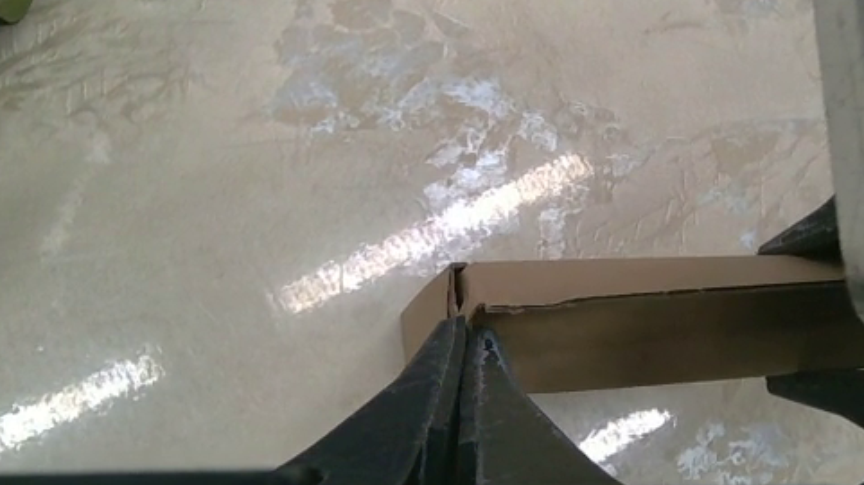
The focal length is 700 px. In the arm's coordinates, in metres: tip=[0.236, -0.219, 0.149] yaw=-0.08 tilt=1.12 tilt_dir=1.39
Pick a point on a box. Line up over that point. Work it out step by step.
Box: pixel (579, 324)
Going straight down, the gripper lands at: (409, 378)
Error right in the picture ≈ 0.027 m
Error up in the picture ≈ 0.005 m
Picture right, in the arm's axes = (cos(yaw), sin(yaw)) = (cos(-0.08), sin(-0.08)) = (0.997, -0.080)
Picture up, in the arm's axes = (-sin(yaw), cos(yaw)) = (0.080, 0.997)
Move = error right × picture right + error up × picture up = 0.027 × (0.997, -0.080) + 0.005 × (0.080, 0.997) = (0.027, 0.003) m
Target = tip + move = (0.236, -0.219) + (0.027, 0.003) = (0.263, -0.216) m
Distance to move = √(0.027² + 0.003²) = 0.027 m
Lined up already (within 0.02 m)? 0.027 ≥ 0.02, so no
